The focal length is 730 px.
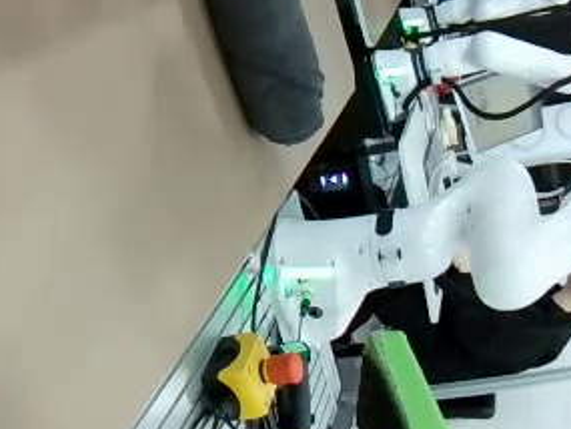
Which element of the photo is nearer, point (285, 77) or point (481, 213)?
point (285, 77)

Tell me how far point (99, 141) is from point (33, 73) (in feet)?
0.228

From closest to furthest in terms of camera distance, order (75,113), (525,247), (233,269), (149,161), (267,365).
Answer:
(75,113) → (149,161) → (233,269) → (267,365) → (525,247)

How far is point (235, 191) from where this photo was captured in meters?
0.628

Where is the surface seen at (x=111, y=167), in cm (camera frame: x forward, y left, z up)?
(44.4, 10.9, 2.9)

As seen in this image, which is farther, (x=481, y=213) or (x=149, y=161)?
(x=481, y=213)

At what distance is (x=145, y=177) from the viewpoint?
482 millimetres

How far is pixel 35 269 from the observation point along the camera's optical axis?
0.361 meters

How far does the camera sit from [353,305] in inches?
43.37

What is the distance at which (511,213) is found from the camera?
95.4cm

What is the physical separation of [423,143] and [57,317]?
7.819ft

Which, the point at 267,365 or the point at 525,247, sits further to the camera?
the point at 525,247

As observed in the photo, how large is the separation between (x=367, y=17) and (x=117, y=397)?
1.759 metres

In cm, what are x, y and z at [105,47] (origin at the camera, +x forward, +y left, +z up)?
(45.7, 11.7, 11.0)

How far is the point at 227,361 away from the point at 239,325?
3.58 inches

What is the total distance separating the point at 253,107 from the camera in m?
0.657

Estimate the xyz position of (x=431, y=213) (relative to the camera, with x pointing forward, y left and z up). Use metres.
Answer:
(1.053, -0.215, 0.000)

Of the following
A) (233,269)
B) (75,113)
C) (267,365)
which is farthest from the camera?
(267,365)

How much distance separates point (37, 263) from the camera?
36.4 centimetres

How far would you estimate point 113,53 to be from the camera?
0.466m

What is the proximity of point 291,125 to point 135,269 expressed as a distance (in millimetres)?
256

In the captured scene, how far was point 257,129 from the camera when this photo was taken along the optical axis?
2.203 ft

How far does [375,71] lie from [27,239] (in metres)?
1.831
